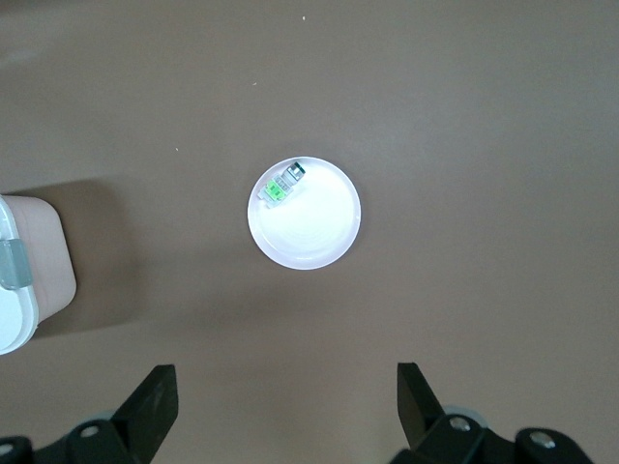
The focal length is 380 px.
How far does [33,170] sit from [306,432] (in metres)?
0.659

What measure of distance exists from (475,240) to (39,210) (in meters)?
0.703

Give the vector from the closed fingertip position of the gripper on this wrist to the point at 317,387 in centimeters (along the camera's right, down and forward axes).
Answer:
(2.1, 21.4, 50.1)

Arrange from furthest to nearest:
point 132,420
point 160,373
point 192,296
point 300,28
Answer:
1. point 192,296
2. point 300,28
3. point 160,373
4. point 132,420

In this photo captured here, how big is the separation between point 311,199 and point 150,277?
31.1 centimetres

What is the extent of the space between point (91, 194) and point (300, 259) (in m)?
0.371

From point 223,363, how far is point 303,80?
50.3 cm

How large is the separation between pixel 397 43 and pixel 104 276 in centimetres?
62.8

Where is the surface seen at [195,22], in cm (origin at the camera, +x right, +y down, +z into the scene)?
(-18.6, -33.9, 59.5)

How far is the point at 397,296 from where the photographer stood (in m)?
0.643

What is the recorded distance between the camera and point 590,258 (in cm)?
62.9

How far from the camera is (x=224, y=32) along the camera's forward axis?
59.7 cm

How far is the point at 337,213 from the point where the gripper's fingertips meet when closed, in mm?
472

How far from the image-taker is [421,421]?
11.5 centimetres

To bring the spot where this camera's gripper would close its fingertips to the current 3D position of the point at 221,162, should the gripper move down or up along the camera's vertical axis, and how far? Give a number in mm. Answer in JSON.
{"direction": "up", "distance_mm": 177}

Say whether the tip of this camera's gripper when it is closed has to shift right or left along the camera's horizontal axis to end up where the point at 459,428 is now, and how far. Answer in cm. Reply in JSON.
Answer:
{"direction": "right", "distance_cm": 5.1}

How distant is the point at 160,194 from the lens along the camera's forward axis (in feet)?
2.063

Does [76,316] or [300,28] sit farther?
[76,316]

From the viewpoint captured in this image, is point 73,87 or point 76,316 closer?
point 73,87

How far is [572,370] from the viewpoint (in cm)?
65.3

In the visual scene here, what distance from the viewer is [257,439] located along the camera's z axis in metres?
0.679

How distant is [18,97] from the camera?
61.4 centimetres

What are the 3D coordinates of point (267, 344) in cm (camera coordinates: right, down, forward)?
(-7.8, 19.5, 65.7)

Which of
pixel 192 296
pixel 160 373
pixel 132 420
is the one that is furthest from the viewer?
pixel 192 296

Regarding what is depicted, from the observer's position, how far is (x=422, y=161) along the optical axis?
0.615 meters

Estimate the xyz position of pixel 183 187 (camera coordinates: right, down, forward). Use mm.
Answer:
(-216, -78, 627)
